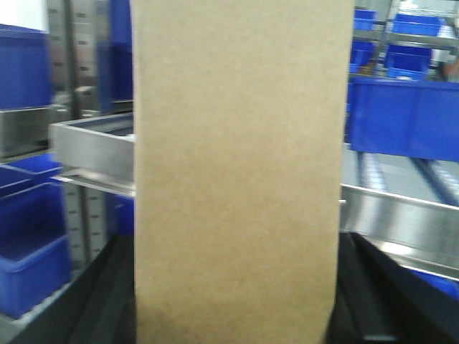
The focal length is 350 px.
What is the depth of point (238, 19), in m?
0.08
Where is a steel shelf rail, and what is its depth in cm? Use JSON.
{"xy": [398, 216], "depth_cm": 51.5}
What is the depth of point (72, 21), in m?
0.73
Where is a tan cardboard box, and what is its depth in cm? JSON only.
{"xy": [237, 165], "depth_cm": 8.5}
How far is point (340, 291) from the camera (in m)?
0.09
